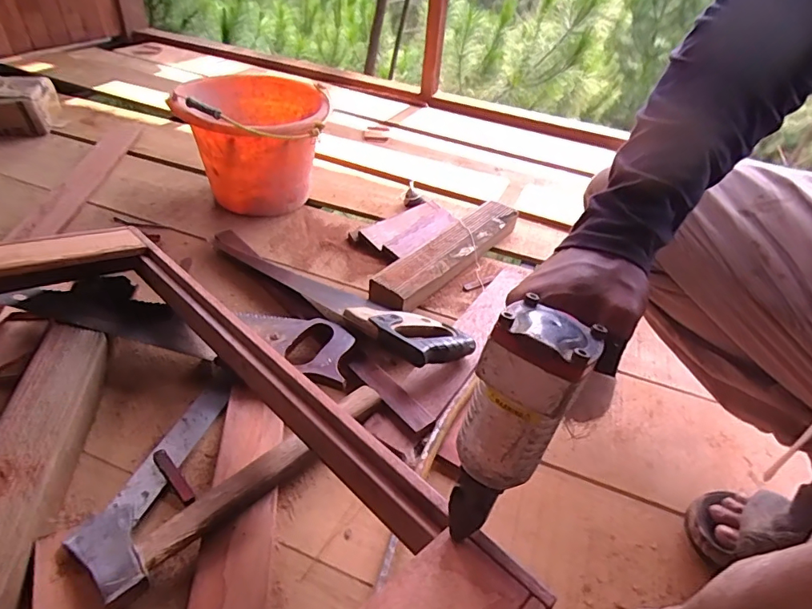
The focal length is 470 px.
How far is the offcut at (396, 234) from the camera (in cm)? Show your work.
Edges: (353, 242), (441, 207)
Physical span ≈ 17.8 cm
Apparent span = √((441 − 353)² + (242 − 207)²) = 95 px
Depth = focal length × physical span / apparent span = 470 × 17.8 / 95 = 88.1 cm
